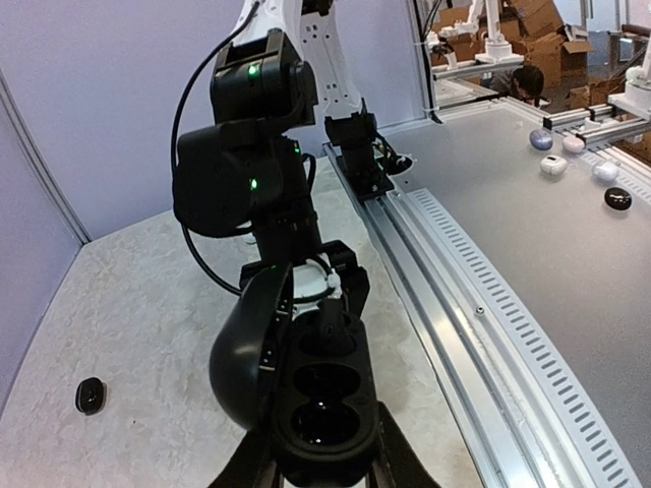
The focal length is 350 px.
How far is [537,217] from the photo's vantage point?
0.448m

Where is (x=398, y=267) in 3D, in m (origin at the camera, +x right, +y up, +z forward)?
(0.099, -0.037, 0.449)

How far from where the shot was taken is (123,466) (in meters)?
0.294

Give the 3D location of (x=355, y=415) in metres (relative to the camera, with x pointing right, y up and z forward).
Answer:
(0.007, -0.039, 0.070)

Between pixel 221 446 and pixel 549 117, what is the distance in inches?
34.41

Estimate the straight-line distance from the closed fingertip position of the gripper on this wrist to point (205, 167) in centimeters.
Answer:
16.3

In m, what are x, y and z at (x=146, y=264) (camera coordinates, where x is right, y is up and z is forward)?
(-0.346, -0.050, 0.623)

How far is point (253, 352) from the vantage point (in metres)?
0.066

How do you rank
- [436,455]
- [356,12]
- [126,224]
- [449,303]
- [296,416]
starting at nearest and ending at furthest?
[296,416], [436,455], [449,303], [356,12], [126,224]

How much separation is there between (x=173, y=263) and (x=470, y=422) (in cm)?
54.0

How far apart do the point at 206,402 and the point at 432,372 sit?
25.1cm

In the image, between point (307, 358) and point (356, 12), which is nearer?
point (307, 358)

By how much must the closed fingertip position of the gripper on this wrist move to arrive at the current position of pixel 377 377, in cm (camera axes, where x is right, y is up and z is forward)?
(5.6, -8.8, 23.9)

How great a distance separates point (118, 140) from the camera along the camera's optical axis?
0.734m

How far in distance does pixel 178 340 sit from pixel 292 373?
16.64 inches

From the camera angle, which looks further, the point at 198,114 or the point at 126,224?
the point at 126,224

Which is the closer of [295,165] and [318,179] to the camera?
[295,165]

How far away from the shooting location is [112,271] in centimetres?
63.8

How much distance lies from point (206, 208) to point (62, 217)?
0.871m

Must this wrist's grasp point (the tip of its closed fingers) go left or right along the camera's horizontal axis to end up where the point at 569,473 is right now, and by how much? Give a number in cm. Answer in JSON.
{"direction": "right", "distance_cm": 20.6}

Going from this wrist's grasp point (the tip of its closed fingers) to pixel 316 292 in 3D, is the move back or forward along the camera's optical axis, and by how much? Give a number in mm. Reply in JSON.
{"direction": "forward", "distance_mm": 164}

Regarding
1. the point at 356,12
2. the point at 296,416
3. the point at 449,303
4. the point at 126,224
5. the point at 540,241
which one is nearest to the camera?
the point at 296,416

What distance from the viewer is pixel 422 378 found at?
1.038 ft

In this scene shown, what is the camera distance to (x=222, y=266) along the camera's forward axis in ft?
1.802

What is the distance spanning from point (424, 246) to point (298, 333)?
15.78 inches

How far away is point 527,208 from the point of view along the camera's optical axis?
46.9 centimetres

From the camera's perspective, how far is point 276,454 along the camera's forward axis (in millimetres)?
66
